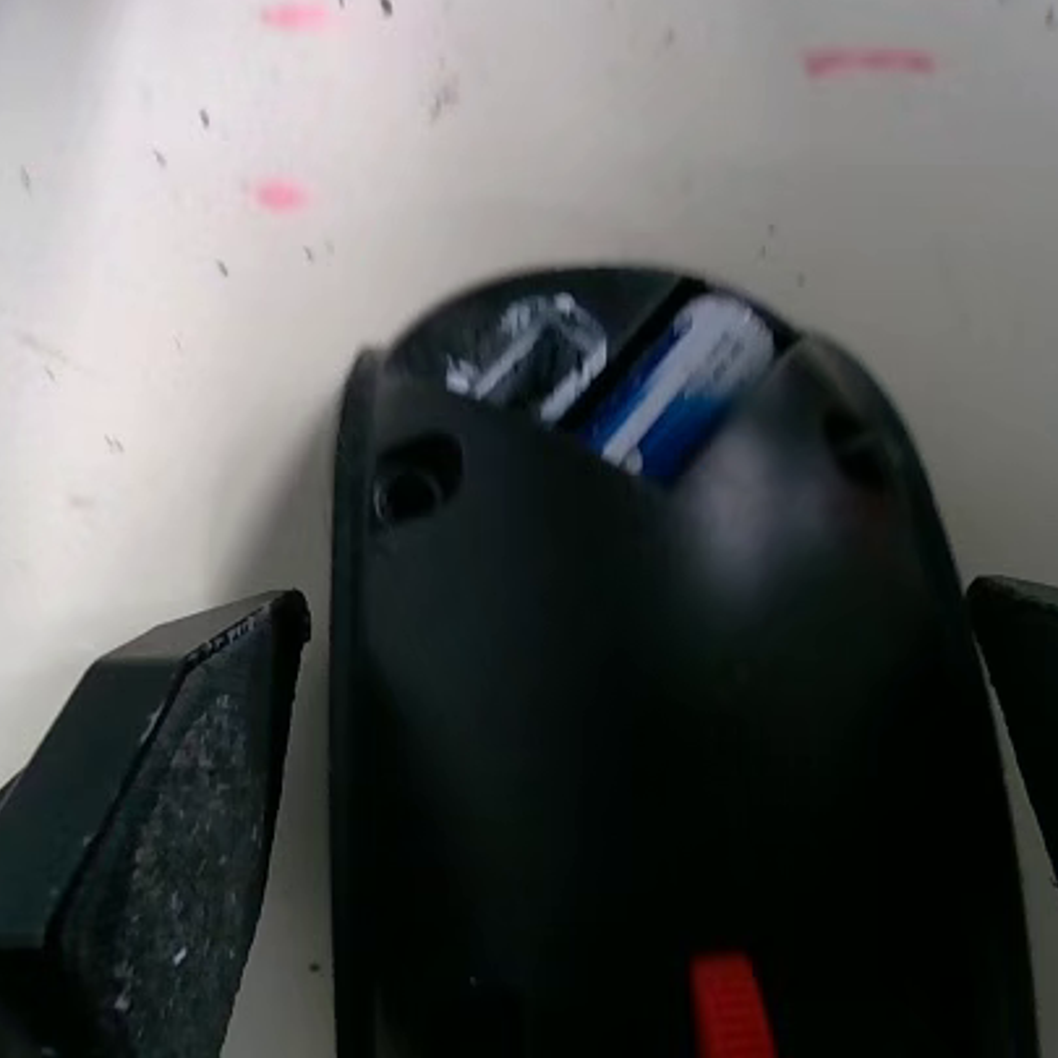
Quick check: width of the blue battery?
~1.1 cm
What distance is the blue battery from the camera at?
~10.6 cm
